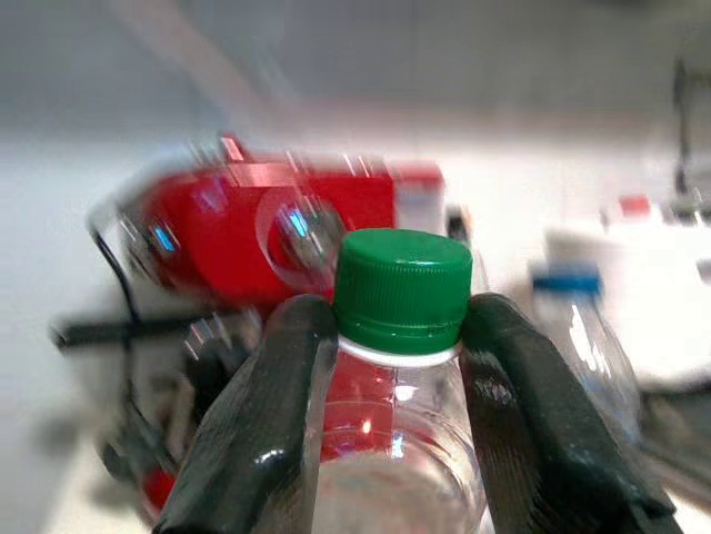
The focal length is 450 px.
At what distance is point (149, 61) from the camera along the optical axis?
18.73 inches

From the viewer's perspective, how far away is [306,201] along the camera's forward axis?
1.064 ft

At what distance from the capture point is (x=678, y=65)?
2.846 feet

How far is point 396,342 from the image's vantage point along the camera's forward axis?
87 millimetres

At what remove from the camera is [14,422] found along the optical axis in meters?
0.440

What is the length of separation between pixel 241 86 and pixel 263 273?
299 mm

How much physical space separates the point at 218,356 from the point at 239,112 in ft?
1.009

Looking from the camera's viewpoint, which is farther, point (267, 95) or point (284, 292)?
point (267, 95)

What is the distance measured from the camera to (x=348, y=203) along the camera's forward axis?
33.8cm

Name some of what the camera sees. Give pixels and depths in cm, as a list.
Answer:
- green cap [402, 288]: 8.4 cm

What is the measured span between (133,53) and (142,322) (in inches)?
11.13

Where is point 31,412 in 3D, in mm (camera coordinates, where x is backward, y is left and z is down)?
(-446, 325, 144)

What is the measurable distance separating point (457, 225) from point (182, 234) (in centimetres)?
35.3

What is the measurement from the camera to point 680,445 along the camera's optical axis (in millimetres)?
443

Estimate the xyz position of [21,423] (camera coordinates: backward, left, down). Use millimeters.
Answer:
(-443, 332, 153)

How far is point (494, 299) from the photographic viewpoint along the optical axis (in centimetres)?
9.3

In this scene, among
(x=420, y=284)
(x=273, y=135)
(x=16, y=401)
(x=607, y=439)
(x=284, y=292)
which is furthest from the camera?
(x=273, y=135)

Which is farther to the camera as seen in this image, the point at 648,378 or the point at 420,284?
the point at 648,378
